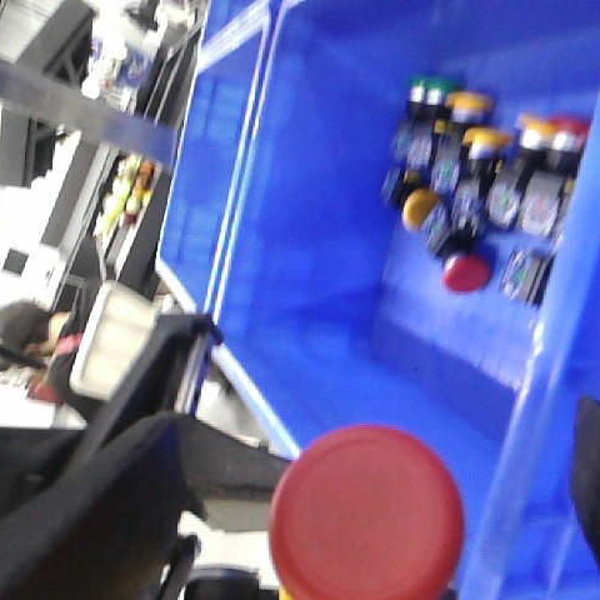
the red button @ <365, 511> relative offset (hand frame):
left by 0.2 centimeters, down by 0.1 centimeters and back by 1.5 centimeters
